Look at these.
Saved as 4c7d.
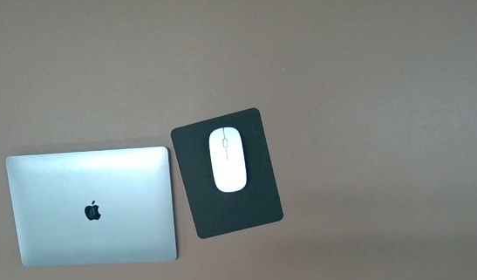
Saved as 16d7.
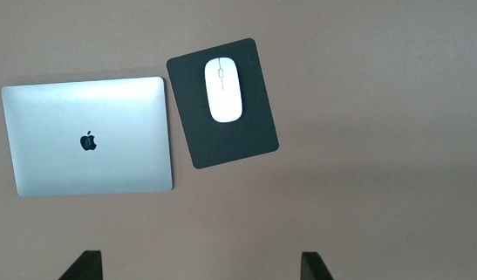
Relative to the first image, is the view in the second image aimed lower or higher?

Lower

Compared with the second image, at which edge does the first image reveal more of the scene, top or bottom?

Top

